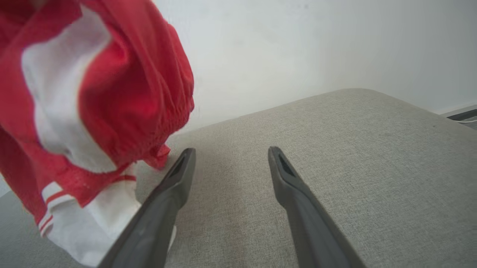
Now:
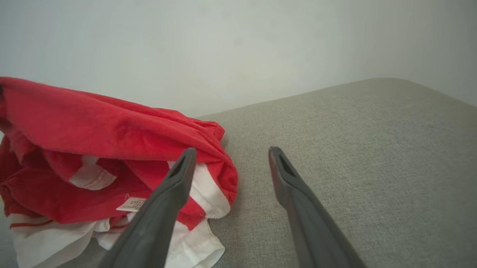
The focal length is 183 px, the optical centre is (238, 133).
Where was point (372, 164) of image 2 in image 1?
[333, 174]
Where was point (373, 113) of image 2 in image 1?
[336, 124]
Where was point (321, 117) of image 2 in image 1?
[290, 130]
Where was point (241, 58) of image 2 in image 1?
[216, 75]
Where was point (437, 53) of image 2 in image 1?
[398, 62]
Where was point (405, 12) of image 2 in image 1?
[365, 27]
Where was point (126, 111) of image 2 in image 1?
moved
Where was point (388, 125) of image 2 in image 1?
[349, 135]
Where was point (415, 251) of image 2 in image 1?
[370, 258]
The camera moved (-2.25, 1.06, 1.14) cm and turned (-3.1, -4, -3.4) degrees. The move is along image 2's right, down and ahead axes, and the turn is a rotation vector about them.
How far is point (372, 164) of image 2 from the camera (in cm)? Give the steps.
Same point in image 1: (333, 174)
Lens distortion: small
With the camera's turn undone = (333, 174) rotated by (3.1, 4, 3.4) degrees = (346, 171)
Disparity in x = 346 − 372 = -26 px
Pixels from centre = 346 − 238 = 108 px
Depth = (focal length × move right − pixels from centre × move ahead) / disparity = (183 × (-2.25) − 108 × 1.14) / (-26) = (-411.75 − 123.12) / (-26) = -534.87 / (-26) = 20.6 cm
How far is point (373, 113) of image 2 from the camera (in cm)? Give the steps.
Same point in image 1: (336, 124)
Lens distortion: small
With the camera's turn undone = (336, 124) rotated by (3.1, 4, 3.4) degrees = (354, 120)
Disparity in x = 354 − 373 = -19 px
Pixels from centre = 354 − 238 = 116 px
Depth = (focal length × move right − pixels from centre × move ahead) / disparity = (183 × (-2.25) − 116 × 1.14) / (-19) = (-411.75 − 132.24) / (-19) = -543.99 / (-19) = 28.6 cm
